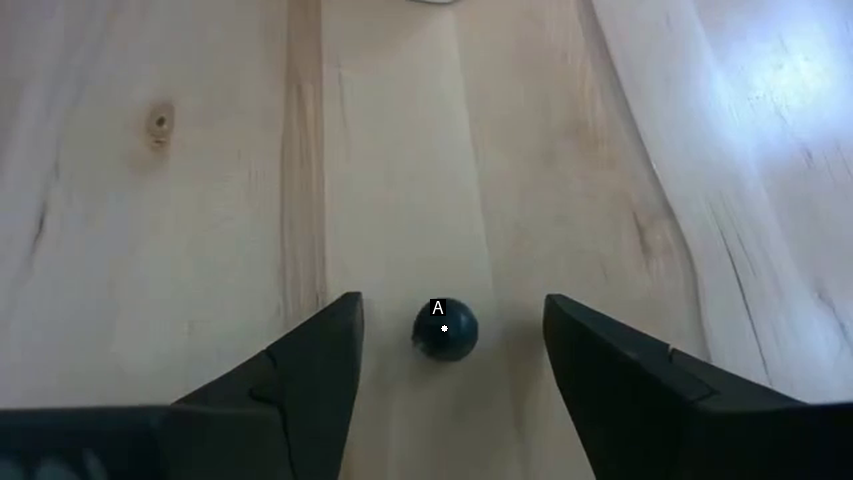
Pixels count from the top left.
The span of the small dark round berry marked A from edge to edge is 16 mm.
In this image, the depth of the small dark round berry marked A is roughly 105 mm.
